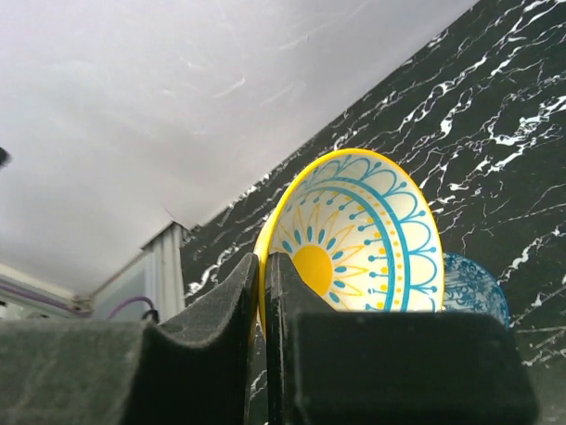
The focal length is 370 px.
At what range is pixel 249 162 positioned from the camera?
684 mm

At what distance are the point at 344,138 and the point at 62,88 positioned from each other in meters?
0.430

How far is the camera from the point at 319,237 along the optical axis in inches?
7.74

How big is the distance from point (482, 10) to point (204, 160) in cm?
51.1

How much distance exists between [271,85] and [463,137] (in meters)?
0.308

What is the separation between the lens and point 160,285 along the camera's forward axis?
2.153 feet

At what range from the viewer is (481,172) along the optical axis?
1.356 feet

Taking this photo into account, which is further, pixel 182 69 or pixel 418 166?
pixel 182 69

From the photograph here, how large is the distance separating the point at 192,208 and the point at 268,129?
0.220m

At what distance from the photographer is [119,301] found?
0.714m

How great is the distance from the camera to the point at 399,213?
19.3cm

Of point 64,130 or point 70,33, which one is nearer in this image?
point 70,33

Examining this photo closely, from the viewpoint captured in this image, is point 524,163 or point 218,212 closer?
point 524,163

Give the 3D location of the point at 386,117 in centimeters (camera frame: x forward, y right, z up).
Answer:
(55.4, 15.7, 14.4)

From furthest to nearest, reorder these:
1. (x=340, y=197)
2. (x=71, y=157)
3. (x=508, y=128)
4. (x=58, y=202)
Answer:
(x=58, y=202) > (x=71, y=157) > (x=508, y=128) > (x=340, y=197)

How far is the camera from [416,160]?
1.566ft

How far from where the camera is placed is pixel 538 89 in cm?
42.9

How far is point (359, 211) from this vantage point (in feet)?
0.643

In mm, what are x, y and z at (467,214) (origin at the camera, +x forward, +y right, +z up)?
(395, 201, -3)

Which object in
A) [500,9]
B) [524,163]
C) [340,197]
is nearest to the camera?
[340,197]

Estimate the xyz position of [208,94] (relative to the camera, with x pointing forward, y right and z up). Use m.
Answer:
(0.588, -0.120, 0.190)

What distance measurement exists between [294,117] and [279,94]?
5.2cm

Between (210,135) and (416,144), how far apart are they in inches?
13.34
